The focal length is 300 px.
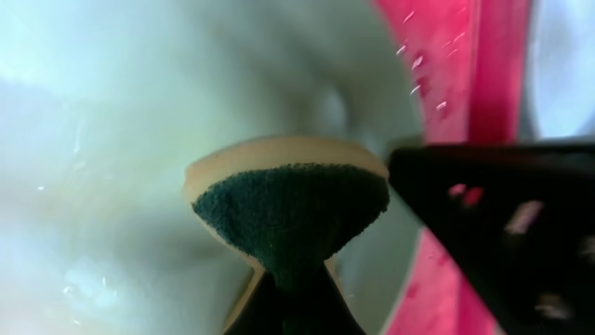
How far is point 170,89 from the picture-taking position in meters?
0.079

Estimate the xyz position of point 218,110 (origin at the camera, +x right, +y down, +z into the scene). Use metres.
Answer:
(-0.023, -0.016, 0.085)

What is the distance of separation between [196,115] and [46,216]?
0.147 ft

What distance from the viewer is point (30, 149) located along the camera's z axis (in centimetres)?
7.0

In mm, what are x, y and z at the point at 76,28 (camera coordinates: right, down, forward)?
(-50, -32, 67)

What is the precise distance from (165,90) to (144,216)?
0.114 feet

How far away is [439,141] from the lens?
0.139m

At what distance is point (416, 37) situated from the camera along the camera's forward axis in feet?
0.390

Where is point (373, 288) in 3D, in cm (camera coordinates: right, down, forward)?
(3.5, 5.6, 14.1)

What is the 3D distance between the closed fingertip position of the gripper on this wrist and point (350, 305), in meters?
0.060

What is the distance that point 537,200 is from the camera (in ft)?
0.247

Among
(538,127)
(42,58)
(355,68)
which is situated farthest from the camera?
(538,127)

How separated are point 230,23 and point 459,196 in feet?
0.293

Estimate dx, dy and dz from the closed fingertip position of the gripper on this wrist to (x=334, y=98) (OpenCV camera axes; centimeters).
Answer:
(1.3, -5.8, 0.8)

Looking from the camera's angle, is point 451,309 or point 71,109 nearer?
point 71,109

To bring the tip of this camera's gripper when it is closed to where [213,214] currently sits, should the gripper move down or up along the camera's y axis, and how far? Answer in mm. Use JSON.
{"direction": "up", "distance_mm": 23}

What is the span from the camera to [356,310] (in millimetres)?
141

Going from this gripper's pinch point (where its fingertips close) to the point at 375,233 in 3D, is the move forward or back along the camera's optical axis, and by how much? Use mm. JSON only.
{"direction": "forward", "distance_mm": 40}

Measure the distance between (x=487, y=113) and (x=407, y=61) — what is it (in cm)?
5.6

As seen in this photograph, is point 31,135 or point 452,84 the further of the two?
point 452,84

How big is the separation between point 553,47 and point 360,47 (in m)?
0.134

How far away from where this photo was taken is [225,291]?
0.103 metres

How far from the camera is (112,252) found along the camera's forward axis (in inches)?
3.24

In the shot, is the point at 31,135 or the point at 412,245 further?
the point at 412,245

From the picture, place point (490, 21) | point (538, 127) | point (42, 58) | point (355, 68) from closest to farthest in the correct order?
point (42, 58) < point (355, 68) < point (490, 21) < point (538, 127)

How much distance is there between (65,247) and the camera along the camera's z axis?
0.079 metres

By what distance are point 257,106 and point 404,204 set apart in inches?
2.44
